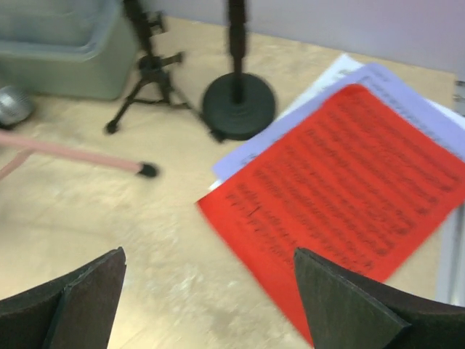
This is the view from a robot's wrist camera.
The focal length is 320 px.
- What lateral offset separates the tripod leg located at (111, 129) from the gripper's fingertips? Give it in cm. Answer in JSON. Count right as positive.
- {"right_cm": -14.1}
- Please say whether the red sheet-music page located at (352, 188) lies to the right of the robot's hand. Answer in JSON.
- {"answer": true}
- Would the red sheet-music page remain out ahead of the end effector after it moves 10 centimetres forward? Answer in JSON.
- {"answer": true}
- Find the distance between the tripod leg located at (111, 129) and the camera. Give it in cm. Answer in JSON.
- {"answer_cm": 45.2}
